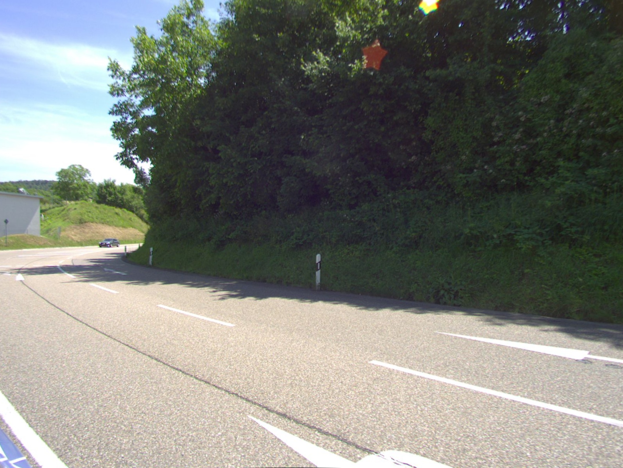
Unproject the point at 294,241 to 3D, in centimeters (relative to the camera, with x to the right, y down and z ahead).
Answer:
(-66, 25, 1437)

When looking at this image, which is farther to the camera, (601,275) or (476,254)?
(476,254)

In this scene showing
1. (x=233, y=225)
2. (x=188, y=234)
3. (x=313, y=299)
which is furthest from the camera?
(x=188, y=234)

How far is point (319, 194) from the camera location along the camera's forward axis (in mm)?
17967

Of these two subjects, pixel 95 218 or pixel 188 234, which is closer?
pixel 188 234

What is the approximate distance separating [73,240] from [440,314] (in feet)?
215

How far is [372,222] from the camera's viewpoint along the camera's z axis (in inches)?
517

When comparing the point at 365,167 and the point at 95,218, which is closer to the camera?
the point at 365,167

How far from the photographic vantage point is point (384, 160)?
16297 mm

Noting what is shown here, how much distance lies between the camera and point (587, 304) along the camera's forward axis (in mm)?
7843

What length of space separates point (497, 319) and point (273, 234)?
10.3m

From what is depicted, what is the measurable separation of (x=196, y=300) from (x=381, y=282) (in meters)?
5.42

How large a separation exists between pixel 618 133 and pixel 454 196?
4.31 meters

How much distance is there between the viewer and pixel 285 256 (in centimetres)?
1452

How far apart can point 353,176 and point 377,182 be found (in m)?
1.17

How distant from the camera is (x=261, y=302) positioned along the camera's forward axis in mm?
11079

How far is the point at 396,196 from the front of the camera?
577 inches

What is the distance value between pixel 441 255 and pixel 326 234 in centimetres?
458

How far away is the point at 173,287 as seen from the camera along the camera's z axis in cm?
1529

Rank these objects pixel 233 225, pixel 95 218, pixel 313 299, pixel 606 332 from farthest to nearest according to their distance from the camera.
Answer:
pixel 95 218 > pixel 233 225 > pixel 313 299 > pixel 606 332

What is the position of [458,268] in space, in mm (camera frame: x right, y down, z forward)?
(3804, 863, 10266)

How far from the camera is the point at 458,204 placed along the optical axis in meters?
12.5

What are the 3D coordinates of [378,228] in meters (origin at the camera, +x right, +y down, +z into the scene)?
(2.15, -0.17, 12.66)
